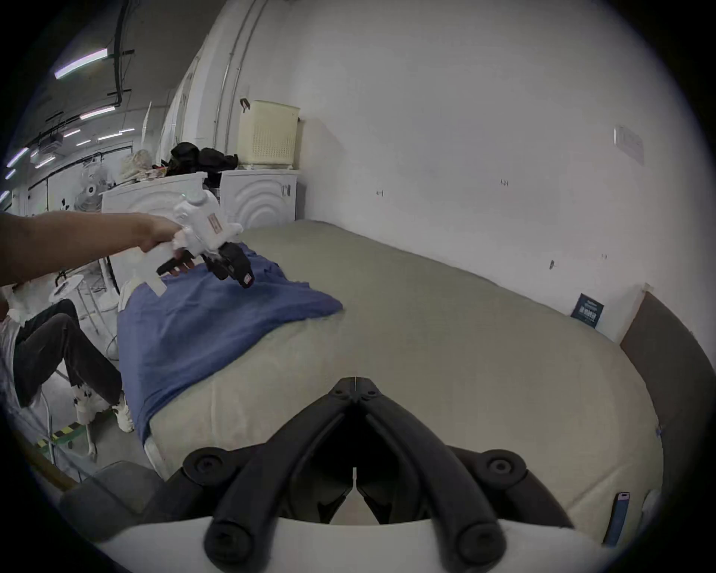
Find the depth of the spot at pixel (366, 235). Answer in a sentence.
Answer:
I'd estimate 1280 millimetres.
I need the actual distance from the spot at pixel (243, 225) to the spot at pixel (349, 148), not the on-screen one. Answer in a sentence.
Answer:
I'd say 799 millimetres.
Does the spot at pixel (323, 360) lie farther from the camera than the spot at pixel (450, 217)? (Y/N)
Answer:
N.
